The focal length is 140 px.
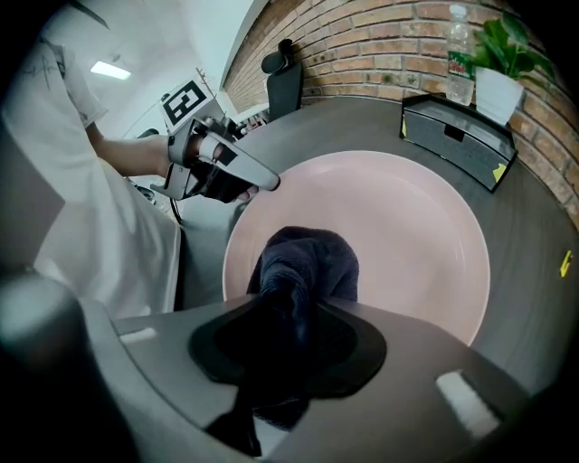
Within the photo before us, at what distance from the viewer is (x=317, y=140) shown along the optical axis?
27.9 centimetres

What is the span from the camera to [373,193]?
0.148 metres

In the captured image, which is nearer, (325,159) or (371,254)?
(371,254)

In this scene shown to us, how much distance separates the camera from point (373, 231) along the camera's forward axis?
0.423 ft

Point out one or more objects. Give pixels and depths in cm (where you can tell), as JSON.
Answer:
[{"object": "dark box", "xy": [456, 135]}, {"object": "bottle", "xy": [460, 41]}, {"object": "cloth", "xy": [302, 262], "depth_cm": 10.0}, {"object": "brick wall", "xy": [362, 45]}, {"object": "plant", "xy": [503, 45]}]

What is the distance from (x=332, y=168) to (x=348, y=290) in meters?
0.156

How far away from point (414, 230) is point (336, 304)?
0.374 ft

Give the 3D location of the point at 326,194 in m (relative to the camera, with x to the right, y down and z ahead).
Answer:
(0.048, -0.041, 0.174)

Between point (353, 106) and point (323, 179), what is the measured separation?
0.450 metres

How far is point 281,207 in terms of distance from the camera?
0.598ft

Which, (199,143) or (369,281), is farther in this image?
(199,143)

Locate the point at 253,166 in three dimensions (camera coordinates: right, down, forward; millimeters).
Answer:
(-42, -69, 148)

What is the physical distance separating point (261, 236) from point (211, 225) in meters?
0.131

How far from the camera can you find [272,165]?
279mm

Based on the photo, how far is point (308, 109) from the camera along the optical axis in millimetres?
479

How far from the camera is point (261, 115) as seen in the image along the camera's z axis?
1124 millimetres

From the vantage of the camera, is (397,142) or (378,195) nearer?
(378,195)

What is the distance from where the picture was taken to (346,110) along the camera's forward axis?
1.164 feet
